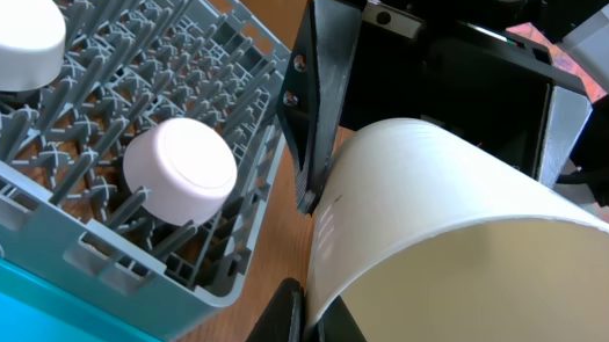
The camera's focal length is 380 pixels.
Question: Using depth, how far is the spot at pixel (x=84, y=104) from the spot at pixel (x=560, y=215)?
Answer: approx 0.455 metres

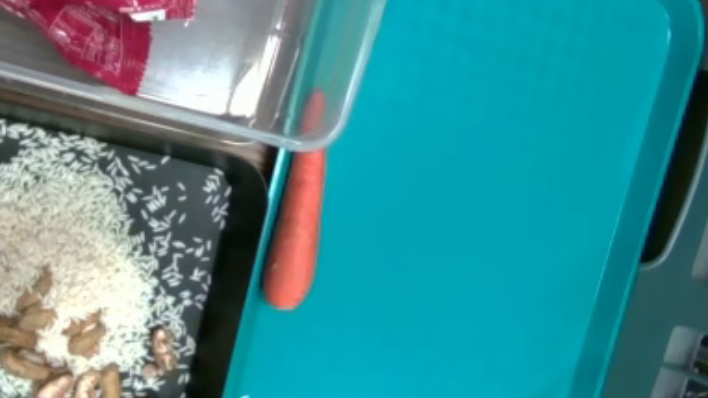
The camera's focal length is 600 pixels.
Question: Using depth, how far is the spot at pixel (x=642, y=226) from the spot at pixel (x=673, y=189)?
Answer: approx 0.034 metres

